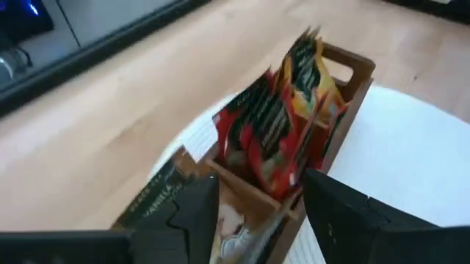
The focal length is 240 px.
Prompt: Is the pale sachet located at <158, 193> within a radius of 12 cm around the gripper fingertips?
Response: Yes.

